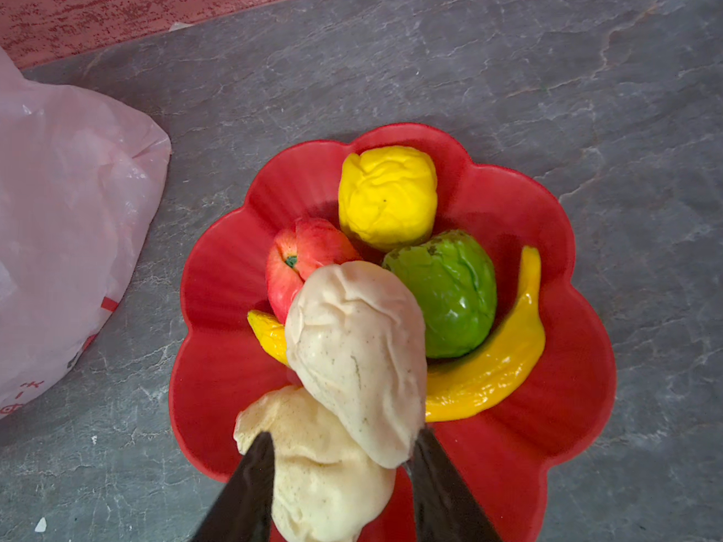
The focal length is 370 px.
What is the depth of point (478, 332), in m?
0.202
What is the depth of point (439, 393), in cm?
20.7
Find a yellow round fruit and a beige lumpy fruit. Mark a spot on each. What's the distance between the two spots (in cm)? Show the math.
Yellow round fruit: pixel (386, 196), depth ~ 22.1 cm
Beige lumpy fruit: pixel (331, 485), depth ~ 16.6 cm
Difference across the image ~ 13.1 cm
Depth difference = 22.1 - 16.6 = 5.5 cm
Total distance = sqrt(difference across the image**2 + depth difference**2) = sqrt(13.1**2 + 5.5**2) = 14.2 cm
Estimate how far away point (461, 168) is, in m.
0.247
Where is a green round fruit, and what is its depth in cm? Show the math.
Position in the image: (445, 269)
Edge pixels: (427, 242), (477, 345)
Size in pixels = sqrt((477 - 427)**2 + (345 - 242)**2) = 114 px
True size ~ 6.0 cm
Distance = focal length * true size / size in pixels = 370 * 6.0 / 114 = 19.5 cm
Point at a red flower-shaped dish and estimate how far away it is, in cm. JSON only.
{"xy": [504, 446], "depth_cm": 19.5}
